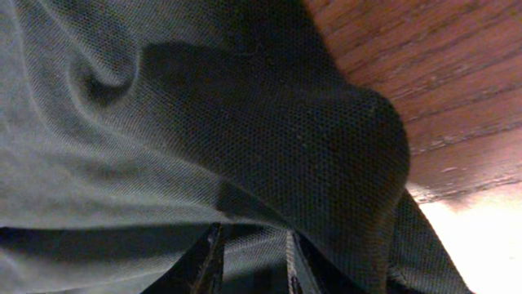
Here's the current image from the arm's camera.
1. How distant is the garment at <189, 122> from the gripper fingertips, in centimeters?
5.0
